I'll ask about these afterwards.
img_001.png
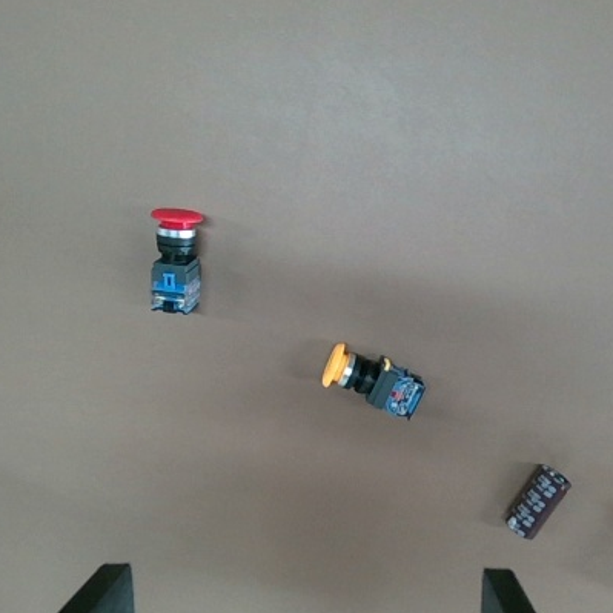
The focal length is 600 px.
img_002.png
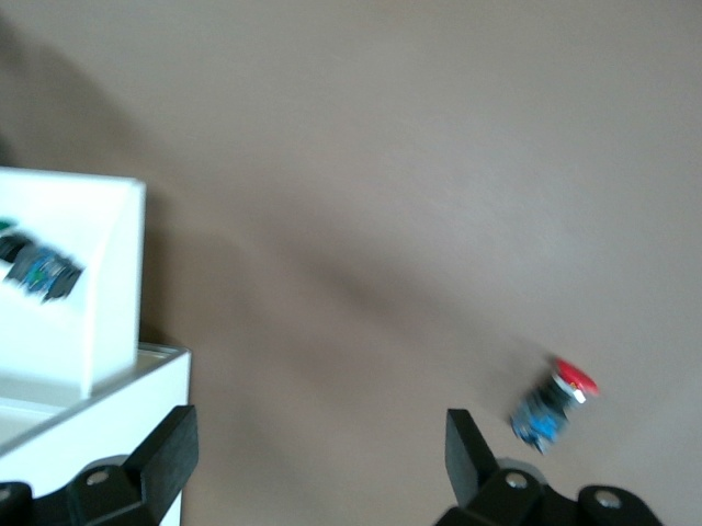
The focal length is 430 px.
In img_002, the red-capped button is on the right.
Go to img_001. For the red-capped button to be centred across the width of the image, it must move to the right.
